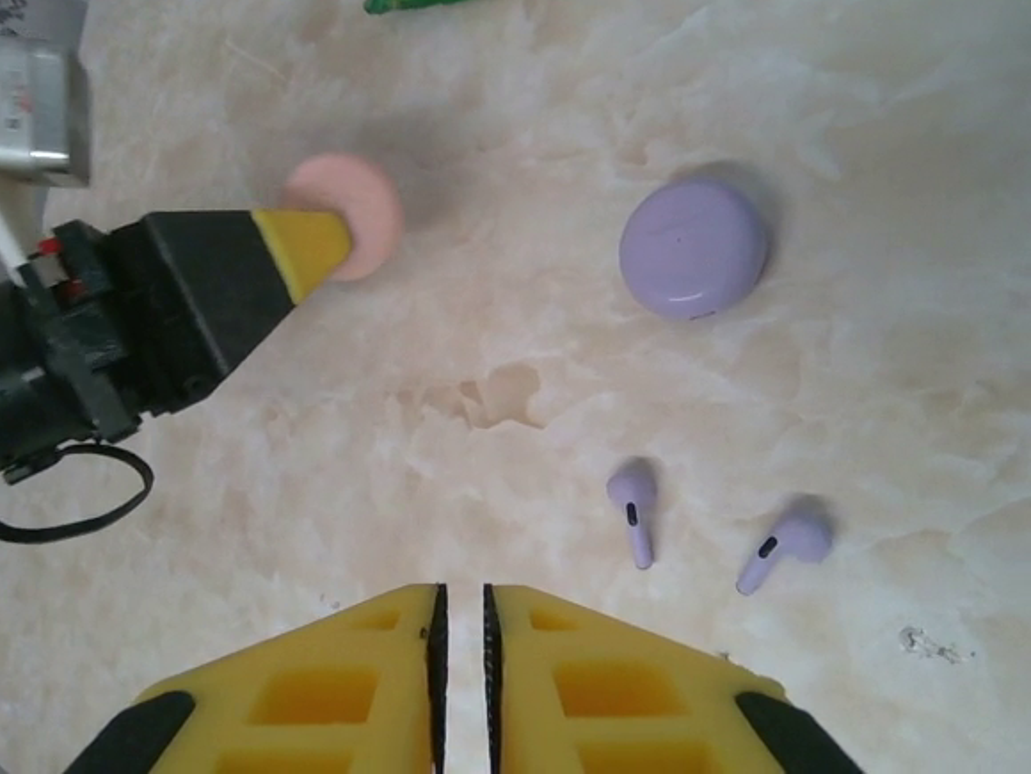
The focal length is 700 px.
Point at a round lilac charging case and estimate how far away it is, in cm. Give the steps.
Location: (694, 244)
Endpoints: (625, 282), (757, 216)
Span in pixels = √((757 − 625)² + (282 − 216)²) = 148 px
True span ≈ 4.8 cm
Distance from the camera = focal length × true span ÷ span in pixels = 700 × 4.8 ÷ 148 = 22.7 cm
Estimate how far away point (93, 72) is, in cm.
61.5
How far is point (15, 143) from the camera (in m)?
0.21
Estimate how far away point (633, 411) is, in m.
0.26
